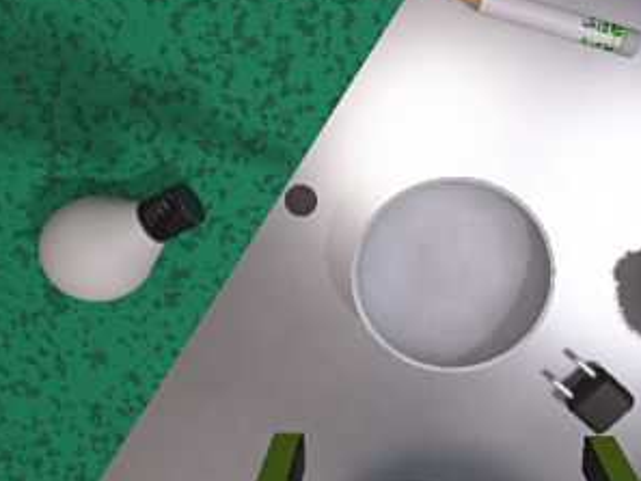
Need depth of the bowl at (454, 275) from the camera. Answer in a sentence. It's about 35.6 centimeters away.
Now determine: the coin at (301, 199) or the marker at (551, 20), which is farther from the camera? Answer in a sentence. The coin, it's more distant.
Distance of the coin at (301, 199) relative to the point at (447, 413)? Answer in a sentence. It comes to 16.5 centimeters.
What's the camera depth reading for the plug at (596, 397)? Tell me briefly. Close to 34.3 centimeters.
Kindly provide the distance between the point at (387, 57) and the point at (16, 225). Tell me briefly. Somewhere around 24.4 centimeters.
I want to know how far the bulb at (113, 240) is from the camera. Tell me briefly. Depth: 33.3 centimeters.
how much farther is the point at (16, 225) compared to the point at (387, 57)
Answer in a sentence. It's 5.8 centimeters farther away.
